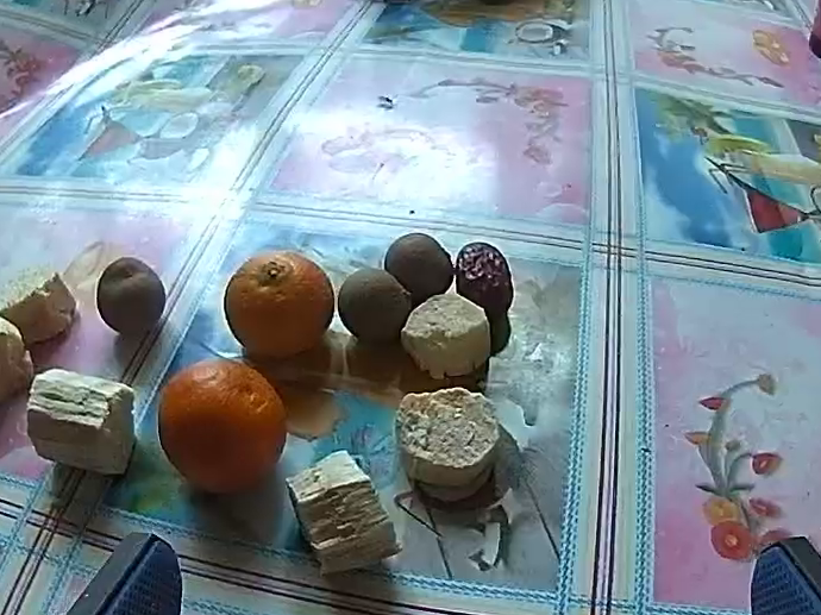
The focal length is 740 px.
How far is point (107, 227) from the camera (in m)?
0.268
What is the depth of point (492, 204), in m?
0.279
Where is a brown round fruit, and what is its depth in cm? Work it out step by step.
Pixel: (371, 300)
Endpoints: (338, 305), (412, 305)
Size in the image = 412 - 338 = 74 px
Actual size ≈ 2.2 cm
Depth = focal length * actual size / size in the image = 740 * 2.2 / 74 = 22.0 cm
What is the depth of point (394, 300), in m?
0.220
